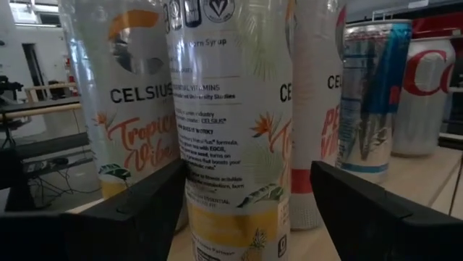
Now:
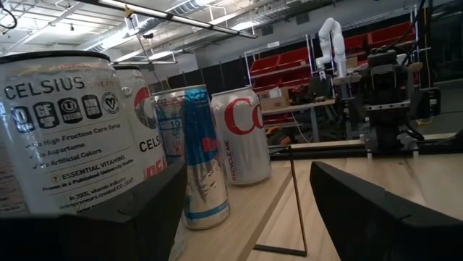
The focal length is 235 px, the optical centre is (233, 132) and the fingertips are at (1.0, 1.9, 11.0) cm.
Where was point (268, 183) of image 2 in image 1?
[429, 160]
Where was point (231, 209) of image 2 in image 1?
[388, 174]
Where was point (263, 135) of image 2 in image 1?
[443, 104]
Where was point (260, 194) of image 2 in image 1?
[422, 169]
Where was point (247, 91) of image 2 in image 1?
[443, 42]
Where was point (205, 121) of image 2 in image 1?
[401, 66]
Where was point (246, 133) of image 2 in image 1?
[424, 95]
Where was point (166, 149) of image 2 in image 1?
[342, 90]
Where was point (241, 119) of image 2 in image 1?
[426, 76]
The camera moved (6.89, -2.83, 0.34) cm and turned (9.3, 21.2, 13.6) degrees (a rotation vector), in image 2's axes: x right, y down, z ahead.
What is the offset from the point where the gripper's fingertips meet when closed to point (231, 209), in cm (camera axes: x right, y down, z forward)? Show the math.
Same point in image 1: (388, 174)
Lens distortion: small
With the camera's turn undone = (388, 174) rotated by (-9.3, -21.2, -13.6) degrees = (296, 181)
Shift in x = 296 - 231 = 65 px
Pixels from centre = 296 - 233 = 63 px
Depth = (focal length · move right - pixels from centre · move ahead) / shift = (235 · 6.89 - 63 · 0.34) / 65 = (1619.15 - 21.42) / 65 = 1597.73 / 65 = 24.6 cm
Right of the camera = (x - centre x) · depth / focal length = (231 - 233) · 24.6 / 235 = -0.2 cm
Down from the camera = (y - centre y) · depth / focal length = (209 - 132) · 24.6 / 235 = 8.1 cm
From the fingertips = (right, down, depth) - fingertips = (-0.2, 8.1, 24.6) - (1.0, 1.9, 11.0) = (-1.2, 6.2, 13.6) cm
Would the fingertips close on that exact spot? no
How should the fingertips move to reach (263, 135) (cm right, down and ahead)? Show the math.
Same point in image 1: (443, 104)
Lens distortion: small
With the camera's turn undone = (443, 104) rotated by (-9.3, -21.2, -13.6) degrees = (315, 115)
Shift in x = 315 - 263 = 52 px
Pixels from centre = 315 - 233 = 82 px
Depth = (focal length · move right - pixels from centre · move ahead) / shift = (235 · 6.89 - 82 · 0.34) / 52 = (1619.15 - 27.88) / 52 = 1591.27 / 52 = 30.6 cm
Right of the camera = (x - centre x) · depth / focal length = (263 - 233) · 30.6 / 235 = 3.9 cm
Down from the camera = (y - centre y) · depth / focal length = (135 - 132) · 30.6 / 235 = 0.4 cm
From the fingertips = (right, down, depth) - fingertips = (3.9, 0.4, 30.6) - (1.0, 1.9, 11.0) = (2.9, -1.5, 19.6) cm
Would the fingertips close on that exact spot? no
